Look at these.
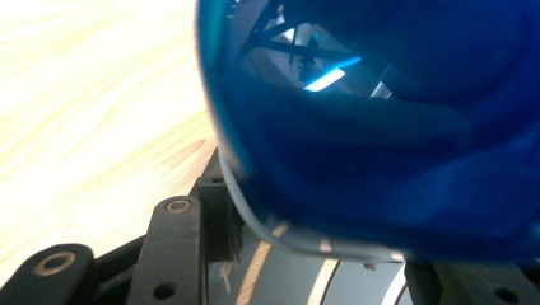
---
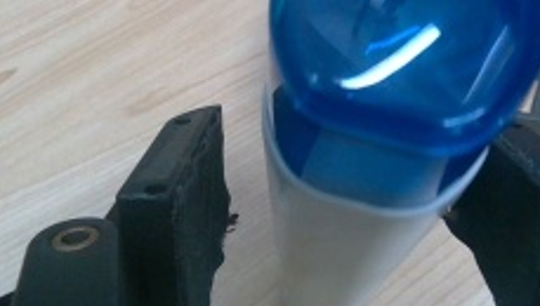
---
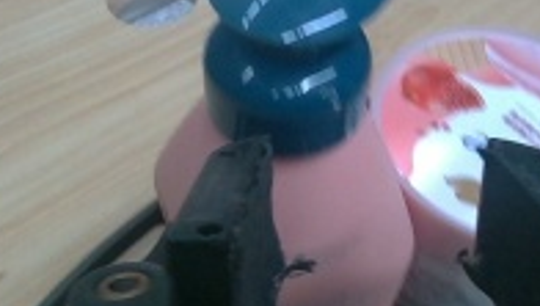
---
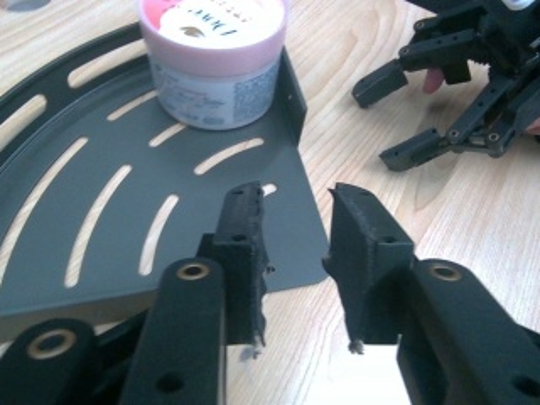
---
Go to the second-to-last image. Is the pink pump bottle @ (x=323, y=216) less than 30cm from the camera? yes
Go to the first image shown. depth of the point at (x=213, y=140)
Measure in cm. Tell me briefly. Estimated at 19.4cm.
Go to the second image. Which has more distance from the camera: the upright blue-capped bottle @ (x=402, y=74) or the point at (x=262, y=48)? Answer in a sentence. That's the point at (x=262, y=48).
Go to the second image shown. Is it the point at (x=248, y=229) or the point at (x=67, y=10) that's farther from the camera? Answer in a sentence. The point at (x=67, y=10), it's more distant.
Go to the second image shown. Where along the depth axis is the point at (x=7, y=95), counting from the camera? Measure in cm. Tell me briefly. Around 24.8cm.
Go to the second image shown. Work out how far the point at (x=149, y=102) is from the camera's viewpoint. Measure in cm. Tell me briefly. Depth: 24.3cm.
